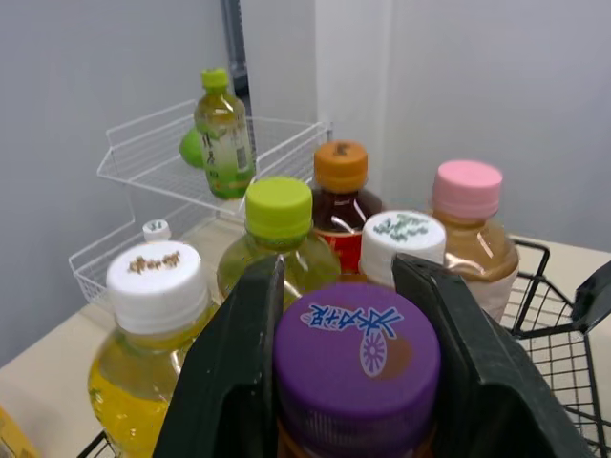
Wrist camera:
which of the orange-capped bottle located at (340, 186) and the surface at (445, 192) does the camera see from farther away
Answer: The orange-capped bottle located at (340, 186)
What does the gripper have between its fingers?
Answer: A purple-capped bottle
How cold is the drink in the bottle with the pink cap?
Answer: Can't tell from a photo
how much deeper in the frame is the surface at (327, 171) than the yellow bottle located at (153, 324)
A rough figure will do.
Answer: Roughly 89 mm
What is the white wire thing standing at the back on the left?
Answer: It's a wire rack with shelves.
